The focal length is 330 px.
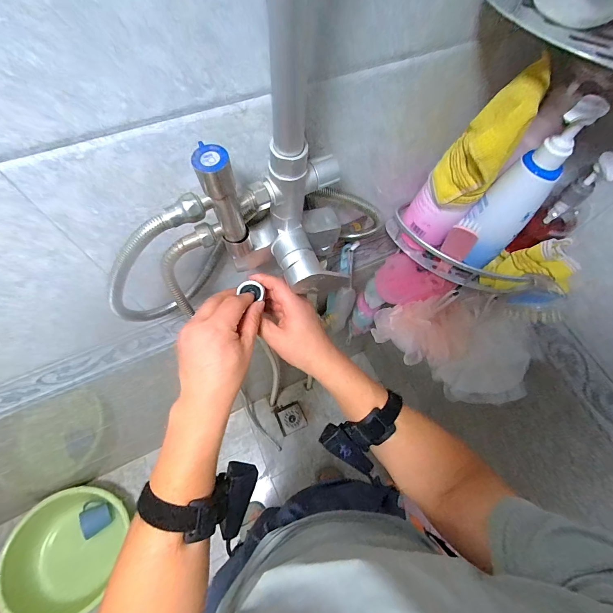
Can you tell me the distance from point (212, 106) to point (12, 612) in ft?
5.00

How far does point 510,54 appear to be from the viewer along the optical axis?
1.015 feet

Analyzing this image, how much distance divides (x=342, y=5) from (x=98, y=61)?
0.551ft

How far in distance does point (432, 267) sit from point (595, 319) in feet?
0.76

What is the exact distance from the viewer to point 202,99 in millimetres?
248

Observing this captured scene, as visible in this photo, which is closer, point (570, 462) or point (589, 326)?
point (589, 326)

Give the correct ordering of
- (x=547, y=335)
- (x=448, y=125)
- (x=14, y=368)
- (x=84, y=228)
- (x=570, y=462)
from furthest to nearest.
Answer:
(x=570, y=462)
(x=547, y=335)
(x=14, y=368)
(x=448, y=125)
(x=84, y=228)

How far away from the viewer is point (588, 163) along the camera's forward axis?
0.35 meters

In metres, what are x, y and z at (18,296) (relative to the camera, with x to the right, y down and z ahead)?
(-0.285, -0.009, 0.327)

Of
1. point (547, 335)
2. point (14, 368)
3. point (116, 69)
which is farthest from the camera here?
point (547, 335)

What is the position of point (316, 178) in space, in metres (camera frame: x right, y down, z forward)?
(0.009, -0.120, 0.307)

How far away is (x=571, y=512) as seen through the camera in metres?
0.61

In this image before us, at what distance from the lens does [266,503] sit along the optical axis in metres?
1.23

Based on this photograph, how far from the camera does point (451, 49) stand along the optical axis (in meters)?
0.30

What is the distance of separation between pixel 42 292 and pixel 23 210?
0.11m

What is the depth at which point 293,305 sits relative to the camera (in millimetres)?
379

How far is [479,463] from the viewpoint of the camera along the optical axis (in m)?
0.36

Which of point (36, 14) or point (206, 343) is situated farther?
point (206, 343)

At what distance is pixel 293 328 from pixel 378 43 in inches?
10.86

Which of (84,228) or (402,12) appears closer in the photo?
(402,12)

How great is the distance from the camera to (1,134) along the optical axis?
21.3cm

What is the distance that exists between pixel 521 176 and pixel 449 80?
12.5 centimetres

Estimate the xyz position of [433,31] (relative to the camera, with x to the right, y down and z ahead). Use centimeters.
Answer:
(10.8, -23.3, 27.8)
